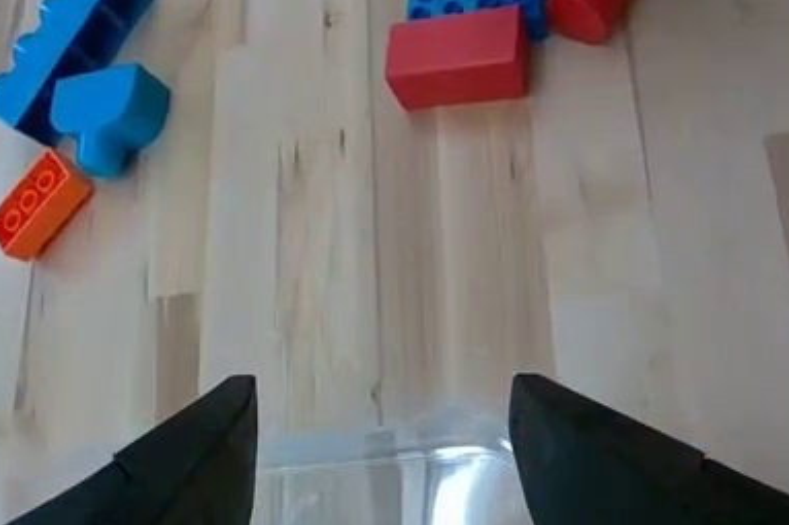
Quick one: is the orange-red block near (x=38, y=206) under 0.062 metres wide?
Yes

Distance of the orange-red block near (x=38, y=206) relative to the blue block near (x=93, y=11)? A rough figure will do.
0.13 metres

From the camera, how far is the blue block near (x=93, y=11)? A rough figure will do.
0.41 metres

